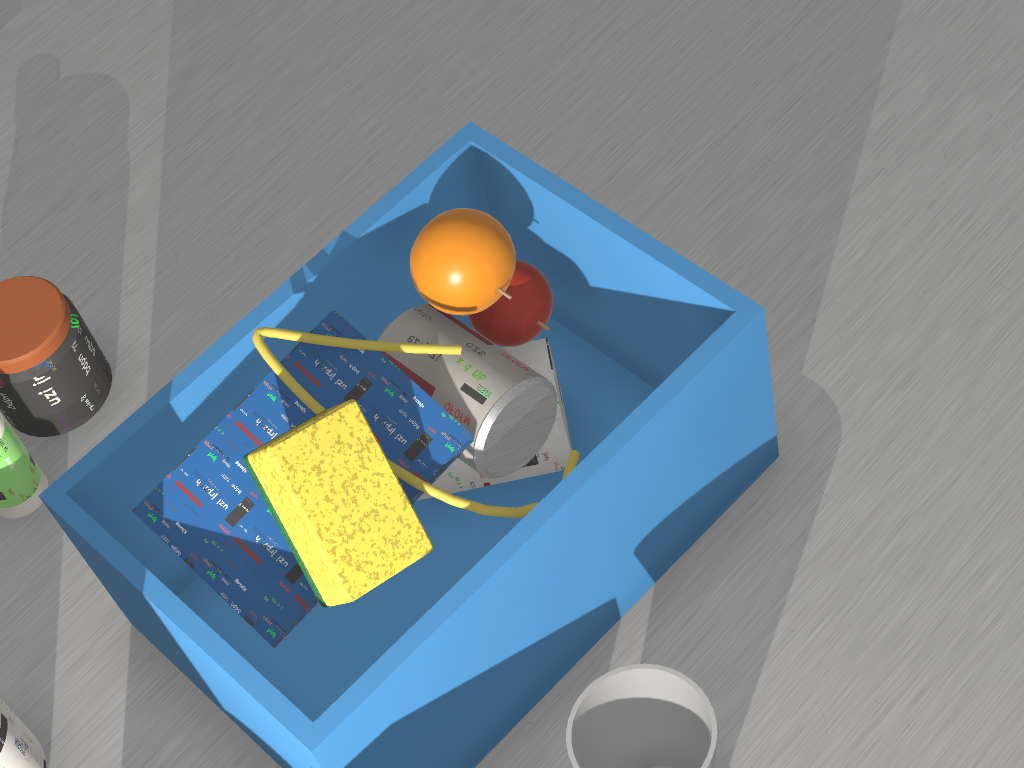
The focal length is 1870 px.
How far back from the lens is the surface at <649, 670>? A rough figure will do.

approximately 1.08 m

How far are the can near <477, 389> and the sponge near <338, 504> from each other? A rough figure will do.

approximately 0.13 m

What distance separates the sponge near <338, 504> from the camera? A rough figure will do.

approximately 1.09 m

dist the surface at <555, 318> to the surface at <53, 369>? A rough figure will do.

approximately 0.36 m

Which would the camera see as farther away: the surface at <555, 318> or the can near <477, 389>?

the surface at <555, 318>

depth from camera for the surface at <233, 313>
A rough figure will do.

approximately 1.43 m

